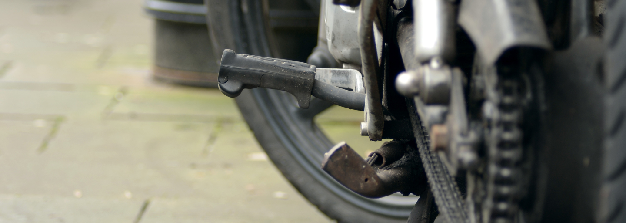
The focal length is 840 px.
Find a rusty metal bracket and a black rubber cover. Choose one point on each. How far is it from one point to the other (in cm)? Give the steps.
Rusty metal bracket: pixel (378, 174), depth ~ 86.2 cm
Black rubber cover: pixel (265, 76), depth ~ 90.5 cm
Offset across the image ~ 15.6 cm
Depth offset = 90.5 - 86.2 = 4.3 cm
Distance = sqrt(offset across the image**2 + depth offset**2) = sqrt(15.6**2 + 4.3**2) = 16.2 cm
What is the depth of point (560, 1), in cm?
69.8
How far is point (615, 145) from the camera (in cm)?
61.3
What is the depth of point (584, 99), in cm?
64.9
